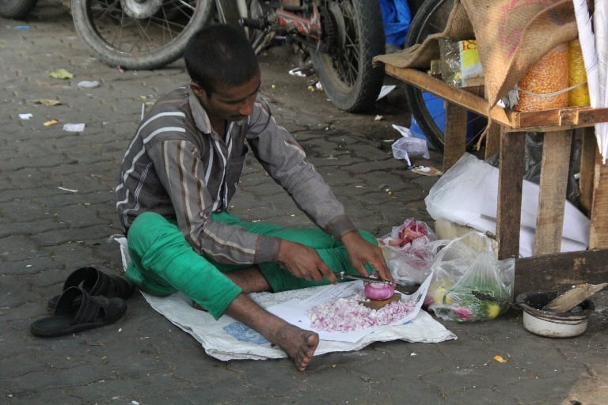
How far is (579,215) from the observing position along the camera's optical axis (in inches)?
254

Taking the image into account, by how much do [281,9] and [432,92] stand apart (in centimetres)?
465

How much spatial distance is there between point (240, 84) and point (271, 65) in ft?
25.7

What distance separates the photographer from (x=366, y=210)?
8.22 metres

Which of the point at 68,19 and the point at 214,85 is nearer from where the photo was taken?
the point at 214,85

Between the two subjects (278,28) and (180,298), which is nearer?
(180,298)

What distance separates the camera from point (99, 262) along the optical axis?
7160 millimetres

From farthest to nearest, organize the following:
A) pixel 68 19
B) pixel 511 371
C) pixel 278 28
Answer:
pixel 68 19
pixel 278 28
pixel 511 371

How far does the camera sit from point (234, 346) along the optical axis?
18.5ft

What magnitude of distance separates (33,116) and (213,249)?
5340mm

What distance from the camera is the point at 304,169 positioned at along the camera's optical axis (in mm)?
6477

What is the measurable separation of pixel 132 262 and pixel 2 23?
9.22m

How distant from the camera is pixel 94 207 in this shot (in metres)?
8.31

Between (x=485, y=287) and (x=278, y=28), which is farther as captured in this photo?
(x=278, y=28)

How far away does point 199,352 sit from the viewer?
574cm

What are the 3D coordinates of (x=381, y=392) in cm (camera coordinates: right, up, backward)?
(23, -55, -528)

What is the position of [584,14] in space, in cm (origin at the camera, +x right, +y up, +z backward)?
(85, 57, -546)

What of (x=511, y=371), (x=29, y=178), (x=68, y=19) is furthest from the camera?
(x=68, y=19)

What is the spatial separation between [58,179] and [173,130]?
3.32 m

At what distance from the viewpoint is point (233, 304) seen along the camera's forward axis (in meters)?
5.59

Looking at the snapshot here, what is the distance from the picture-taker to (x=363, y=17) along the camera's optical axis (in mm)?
10086

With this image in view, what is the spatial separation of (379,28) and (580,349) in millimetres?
4648

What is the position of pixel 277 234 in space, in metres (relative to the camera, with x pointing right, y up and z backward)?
(-0.10, -0.12, -6.60)
